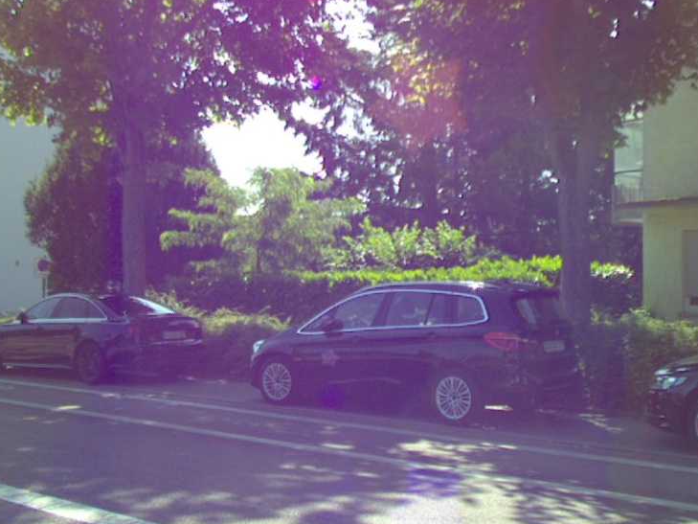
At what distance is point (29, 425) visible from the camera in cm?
1003

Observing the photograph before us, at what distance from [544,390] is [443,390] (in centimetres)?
112

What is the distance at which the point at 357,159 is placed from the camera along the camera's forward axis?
37.4m

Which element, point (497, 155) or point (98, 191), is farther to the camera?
point (497, 155)

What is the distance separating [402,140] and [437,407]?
2465 centimetres

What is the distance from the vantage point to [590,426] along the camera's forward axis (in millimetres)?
10910

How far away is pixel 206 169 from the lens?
26.8m

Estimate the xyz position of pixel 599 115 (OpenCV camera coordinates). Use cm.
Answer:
(335, -190, 1293)

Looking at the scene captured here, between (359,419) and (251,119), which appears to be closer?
(359,419)

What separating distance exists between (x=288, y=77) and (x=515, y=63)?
8108 mm

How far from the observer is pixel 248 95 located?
63.3 ft

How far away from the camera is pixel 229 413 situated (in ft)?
38.8

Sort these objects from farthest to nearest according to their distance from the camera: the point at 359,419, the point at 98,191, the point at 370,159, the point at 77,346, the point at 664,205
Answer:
1. the point at 370,159
2. the point at 98,191
3. the point at 664,205
4. the point at 77,346
5. the point at 359,419

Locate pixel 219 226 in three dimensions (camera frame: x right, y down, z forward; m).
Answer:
(-3.10, -0.82, 22.71)

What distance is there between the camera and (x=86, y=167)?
26.1 m

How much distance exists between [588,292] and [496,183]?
20.4 metres

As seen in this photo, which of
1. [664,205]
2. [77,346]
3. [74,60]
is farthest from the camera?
[664,205]

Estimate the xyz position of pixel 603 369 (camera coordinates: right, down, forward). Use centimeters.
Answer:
(326, 133, 1236)

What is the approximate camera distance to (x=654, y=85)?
39.2 feet

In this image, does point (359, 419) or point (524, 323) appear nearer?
point (524, 323)

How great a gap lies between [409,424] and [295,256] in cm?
1312

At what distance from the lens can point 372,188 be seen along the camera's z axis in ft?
115

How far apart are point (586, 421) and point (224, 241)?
13500 mm
